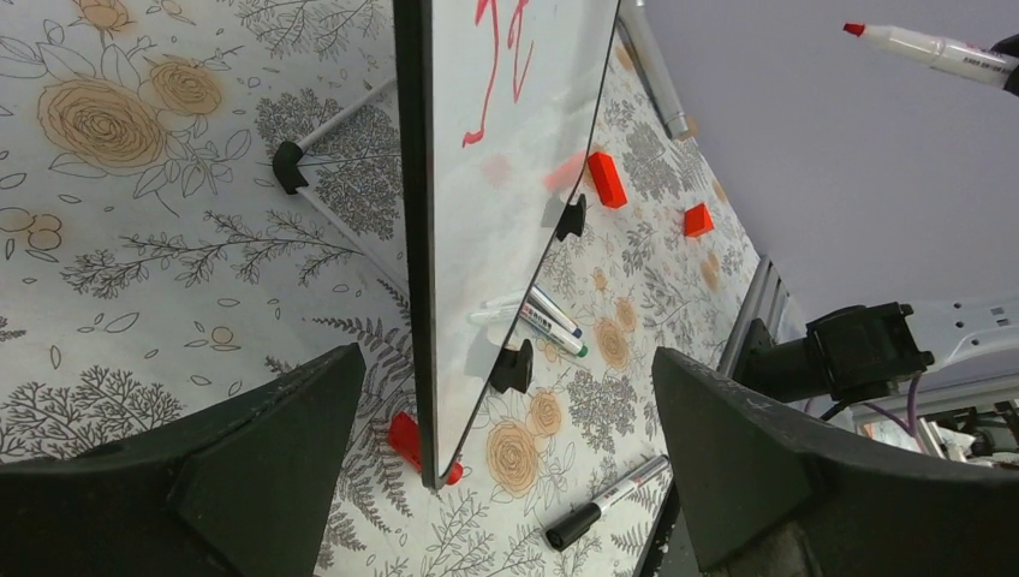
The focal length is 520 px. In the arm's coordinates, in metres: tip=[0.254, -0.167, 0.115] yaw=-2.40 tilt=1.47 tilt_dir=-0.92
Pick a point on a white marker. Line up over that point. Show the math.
White marker: at (953, 57)
Spot straight below the gripper: (444, 386)
Gap right in the picture ≈ 0.097 m
Gap up in the picture ≈ 0.105 m
Picture right, in the arm's axes = (cos(yaw), sin(yaw)) = (cos(-2.40), sin(-2.40)) = (-0.737, -0.675)
Picture up, in the arm's axes = (-sin(yaw), cos(yaw)) = (0.675, -0.737)
Move = gap right × picture right + gap up × picture up = 0.097 × (-0.737, -0.675) + 0.105 × (0.675, -0.737) = (-0.001, -0.143) m
Target = tip + move = (0.254, -0.167) + (-0.001, -0.143) = (0.253, -0.310) m
Distance to move = √((-0.001)² + (-0.143)²) = 0.143 m
Lined up before moving (within 0.02 m)? 0.143 ≥ 0.02, so no
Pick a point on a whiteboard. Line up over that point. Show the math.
Whiteboard: at (514, 71)
Spot straight below the gripper: (444, 386)
Gap right in the picture ≈ -0.027 m (measured parallel to the ground, though from here the point appears right of the landing spot)
Gap up in the picture ≈ 0.072 m
Picture right, in the arm's axes = (cos(yaw), sin(yaw)) = (cos(-2.40), sin(-2.40)) = (-0.737, -0.675)
Picture up, in the arm's axes = (-sin(yaw), cos(yaw)) = (0.675, -0.737)
Move = gap right × picture right + gap up × picture up = -0.027 × (-0.737, -0.675) + 0.072 × (0.675, -0.737) = (0.068, -0.035) m
Target = tip + move = (0.254, -0.167) + (0.068, -0.035) = (0.322, -0.202) m
Distance to move = √(0.068² + (-0.035)²) = 0.076 m
Lined up before moving (within 0.02 m)? 0.076 ≥ 0.02, so no
